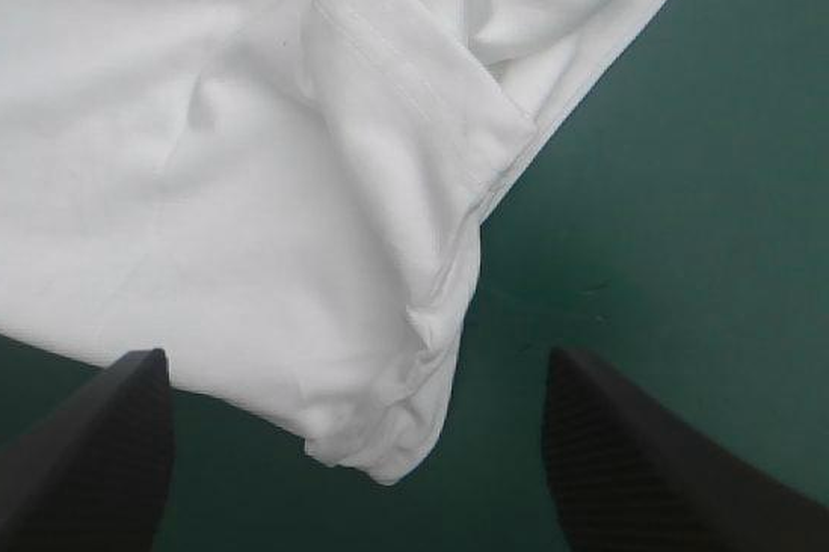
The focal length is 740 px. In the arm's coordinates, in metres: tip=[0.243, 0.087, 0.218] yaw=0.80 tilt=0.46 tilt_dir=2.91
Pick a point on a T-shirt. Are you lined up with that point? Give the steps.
T-shirt: at (165, 136)
Going straight down, the gripper lands at: (431, 326)
Gap right in the image ≈ -0.107 m
Gap up in the image ≈ 0.062 m
Image right, in the arm's axes = (cos(yaw), sin(yaw)) = (cos(0.80), sin(0.80)) = (0.697, 0.717)
Image up, in the arm's axes = (-sin(yaw), cos(yaw)) = (-0.717, 0.697)
Move = gap right × image right + gap up × image up = -0.107 × (0.697, 0.717) + 0.062 × (-0.717, 0.697) = (-0.119, -0.034) m
Target = tip + move = (0.243, 0.087) + (-0.119, -0.034) = (0.124, 0.053) m
Distance to move = √((-0.119)² + (-0.034)²) = 0.124 m
Lined up (within 0.02 m)? 0.124 ≥ 0.02, so no
